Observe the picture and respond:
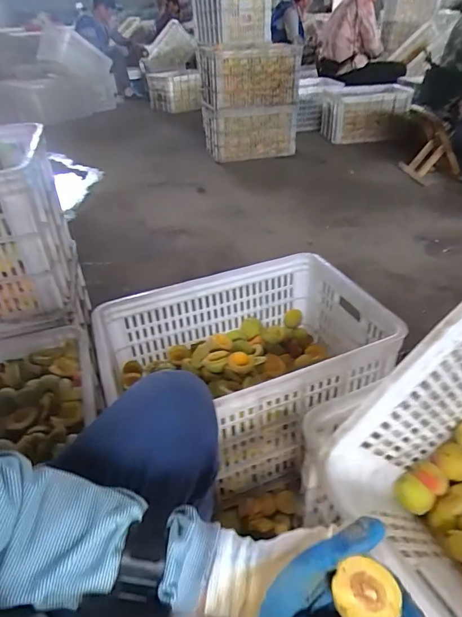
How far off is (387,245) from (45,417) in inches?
56.94

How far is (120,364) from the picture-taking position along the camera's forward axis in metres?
0.92

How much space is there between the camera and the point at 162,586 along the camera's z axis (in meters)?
0.32

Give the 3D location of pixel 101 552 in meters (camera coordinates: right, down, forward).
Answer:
(-0.101, 0.191, 0.324)

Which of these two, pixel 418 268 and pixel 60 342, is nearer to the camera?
pixel 60 342

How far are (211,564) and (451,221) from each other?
5.978 ft

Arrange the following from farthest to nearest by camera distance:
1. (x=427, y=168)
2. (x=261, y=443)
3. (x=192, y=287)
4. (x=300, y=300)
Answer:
(x=427, y=168)
(x=300, y=300)
(x=192, y=287)
(x=261, y=443)

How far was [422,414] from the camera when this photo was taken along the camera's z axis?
529mm

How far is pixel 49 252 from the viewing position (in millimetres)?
761

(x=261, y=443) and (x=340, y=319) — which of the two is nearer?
(x=261, y=443)

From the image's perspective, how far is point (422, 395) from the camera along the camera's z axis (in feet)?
1.65

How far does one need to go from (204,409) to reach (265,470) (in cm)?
35.9

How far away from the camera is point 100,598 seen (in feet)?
1.03

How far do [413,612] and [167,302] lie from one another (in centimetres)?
68.8

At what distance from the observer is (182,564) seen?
0.32 metres

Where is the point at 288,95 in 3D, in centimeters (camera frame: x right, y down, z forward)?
(33.3, -123.7, 240.7)

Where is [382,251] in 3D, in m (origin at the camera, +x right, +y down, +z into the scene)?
(0.609, -0.227, 1.658)

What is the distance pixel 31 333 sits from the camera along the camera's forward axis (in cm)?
78.2

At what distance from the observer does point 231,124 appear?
2.28m

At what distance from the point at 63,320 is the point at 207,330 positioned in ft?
1.04

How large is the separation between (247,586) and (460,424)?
42.7cm

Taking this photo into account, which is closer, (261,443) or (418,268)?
(261,443)

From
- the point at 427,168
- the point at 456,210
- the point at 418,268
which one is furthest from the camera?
the point at 427,168
